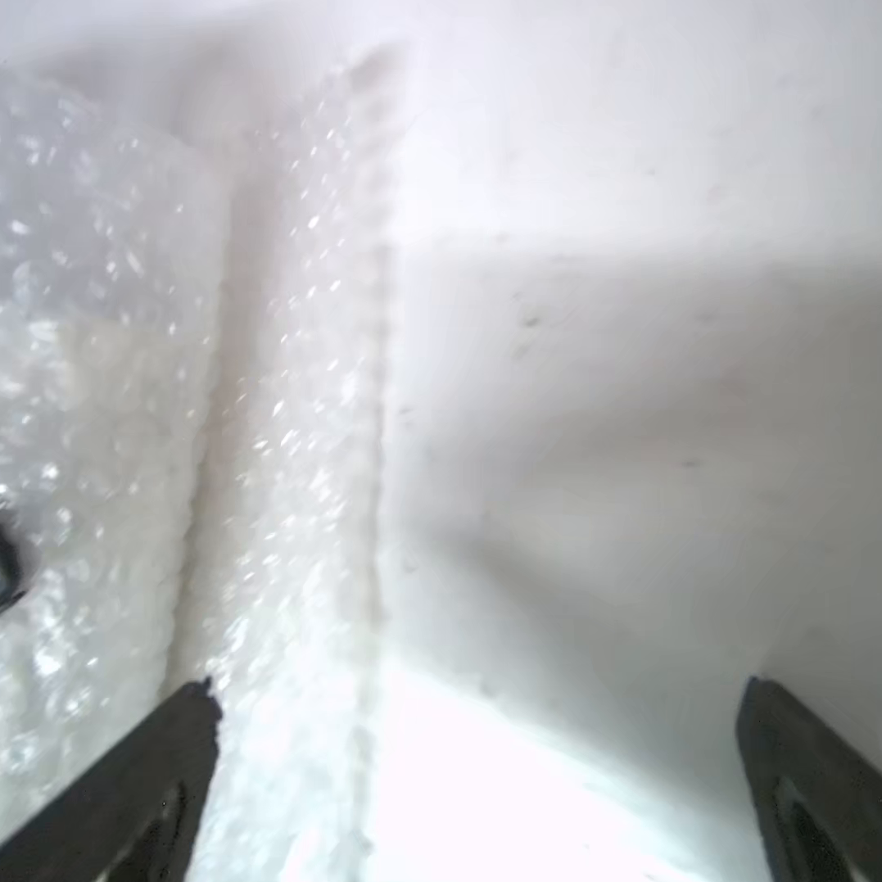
<question>Quick one: lateral offset from the jaws to the bubble wrap at (44, 291)? No need to be exact. Spell it out.</question>
<answer>ten centimetres left</answer>
<question>If the hand keeps moving straight where it points, how far until the fingertips are level with the bubble wrap at (44, 291)? No need to be exact. Spell it out.</question>
<answer>six centimetres</answer>
<question>need the TCP aimed at the bubble wrap at (44, 291), camera frame up or down?</question>
<answer>up</answer>
